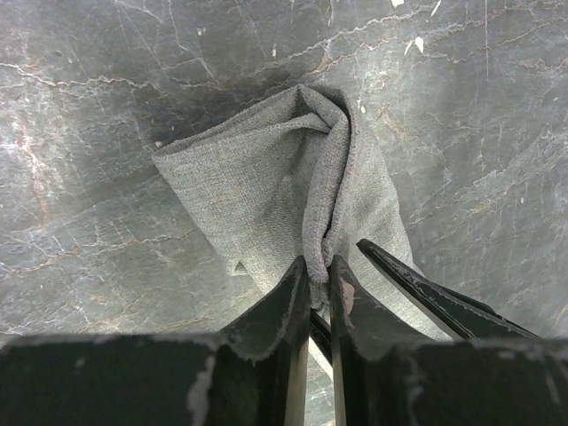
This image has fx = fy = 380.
Q1. I'd like the distance from the camera to the spot at (x=406, y=182). (in millimetres) Answer in JSON.
A1. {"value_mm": 220}

Q2. I'd like the distance from the camera to the spot at (x=459, y=272). (in millimetres) Answer in JSON.
A2. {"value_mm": 281}

Q3. I'd like the distance from the camera to the spot at (x=155, y=308). (in millimetres) Answer in JSON.
A3. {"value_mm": 200}

Q4. I'd like the distance from the camera to the spot at (x=51, y=44). (in millimetres) Answer in JSON.
A4. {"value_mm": 137}

Q5. I'd like the distance from the camera to the spot at (x=424, y=252). (in millimetres) Answer in JSON.
A5. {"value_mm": 256}

